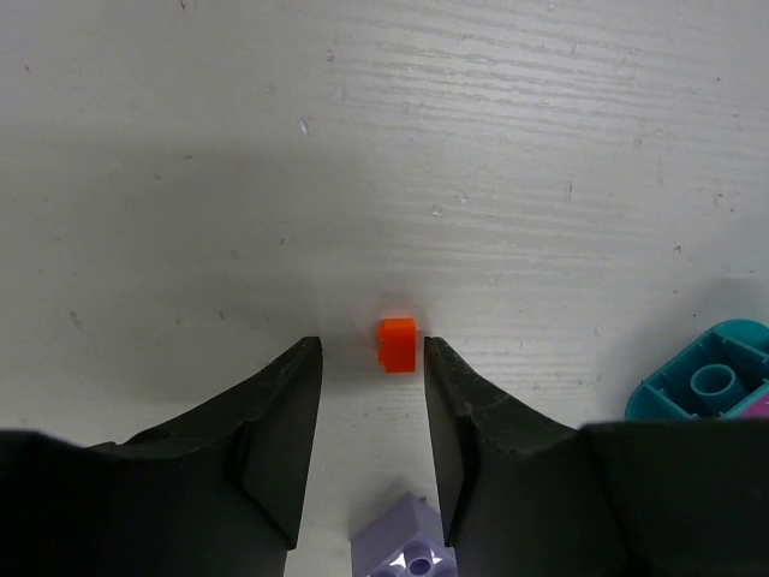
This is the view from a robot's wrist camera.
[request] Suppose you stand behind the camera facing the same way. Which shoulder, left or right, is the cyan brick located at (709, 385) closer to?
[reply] right
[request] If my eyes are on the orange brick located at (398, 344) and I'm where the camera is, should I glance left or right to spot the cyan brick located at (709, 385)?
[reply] right
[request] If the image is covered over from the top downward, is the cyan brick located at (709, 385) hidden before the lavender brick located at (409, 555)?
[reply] yes
